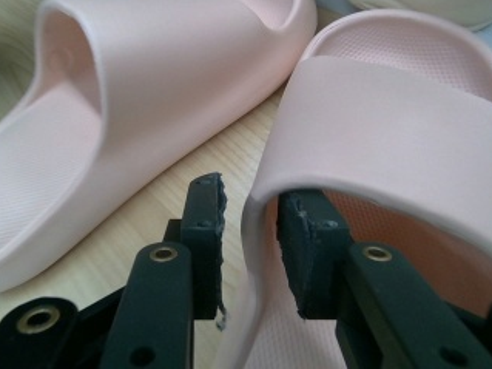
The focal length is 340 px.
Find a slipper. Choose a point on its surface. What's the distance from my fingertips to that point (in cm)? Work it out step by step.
Where the fingertips would meet: pixel (249, 203), depth ≈ 11.2 cm
Slipper: pixel (156, 68), depth ≈ 14.6 cm
Forward = object depth − fingertip depth = 14.6 − 11.2 = 3.4 cm
Right of the fingertips ≈ -3.8 cm
Down from the fingertips ≈ -5.7 cm
Straight-line distance = √(forward² + right² + down²) = √(3.4² + (-3.8)² + (-5.7)²) = 7.6 cm
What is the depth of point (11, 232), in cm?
16.8
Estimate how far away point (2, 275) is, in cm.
16.9
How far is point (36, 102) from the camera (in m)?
0.198
